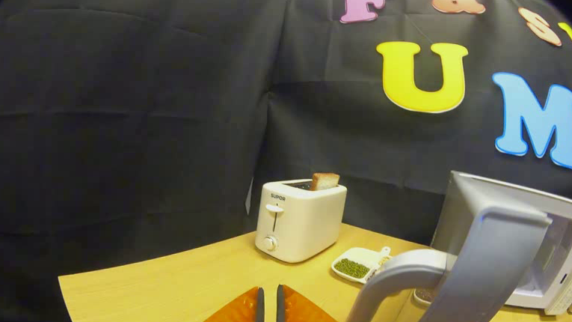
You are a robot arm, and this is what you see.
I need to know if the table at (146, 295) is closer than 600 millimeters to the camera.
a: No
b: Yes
b: Yes
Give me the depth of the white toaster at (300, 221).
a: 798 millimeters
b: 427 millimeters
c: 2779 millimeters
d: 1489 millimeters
b: 427 millimeters
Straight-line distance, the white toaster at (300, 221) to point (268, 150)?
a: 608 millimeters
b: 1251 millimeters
a: 608 millimeters
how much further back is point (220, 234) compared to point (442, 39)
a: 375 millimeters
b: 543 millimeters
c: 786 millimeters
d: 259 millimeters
d: 259 millimeters
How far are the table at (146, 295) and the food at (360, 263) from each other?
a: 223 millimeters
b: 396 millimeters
b: 396 millimeters
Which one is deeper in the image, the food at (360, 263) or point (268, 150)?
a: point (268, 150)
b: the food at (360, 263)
a: point (268, 150)
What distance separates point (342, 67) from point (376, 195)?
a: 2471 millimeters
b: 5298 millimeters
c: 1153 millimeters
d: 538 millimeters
d: 538 millimeters
